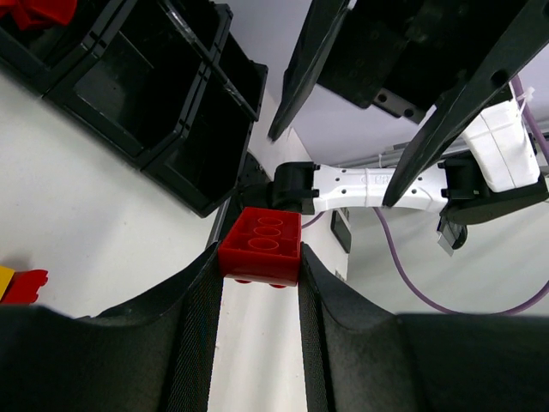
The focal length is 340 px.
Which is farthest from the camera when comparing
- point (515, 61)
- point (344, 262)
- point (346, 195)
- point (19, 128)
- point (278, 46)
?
point (344, 262)

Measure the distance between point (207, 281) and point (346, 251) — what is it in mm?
1001

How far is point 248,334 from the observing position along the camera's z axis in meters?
0.583

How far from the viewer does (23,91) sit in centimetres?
32.3

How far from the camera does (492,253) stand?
4.258 feet

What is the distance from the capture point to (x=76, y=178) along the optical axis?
35.7cm

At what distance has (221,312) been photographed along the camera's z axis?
51.9 cm

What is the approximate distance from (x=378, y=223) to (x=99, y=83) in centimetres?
104.4

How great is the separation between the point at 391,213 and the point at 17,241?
3.584 ft

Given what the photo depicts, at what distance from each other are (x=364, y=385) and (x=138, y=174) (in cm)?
42.5

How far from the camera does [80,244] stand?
0.350m

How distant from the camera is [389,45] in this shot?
0.190 m

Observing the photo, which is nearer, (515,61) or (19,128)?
(515,61)

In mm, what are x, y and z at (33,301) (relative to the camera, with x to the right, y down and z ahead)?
(-203, 79, 281)

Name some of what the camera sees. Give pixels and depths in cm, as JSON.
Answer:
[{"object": "red lego", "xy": [262, 245], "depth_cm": 13.7}]

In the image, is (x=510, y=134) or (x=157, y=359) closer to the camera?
(x=157, y=359)

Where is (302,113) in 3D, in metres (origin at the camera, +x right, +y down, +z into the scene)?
(0.069, -0.224, 0.797)

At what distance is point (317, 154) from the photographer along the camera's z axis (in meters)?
0.909
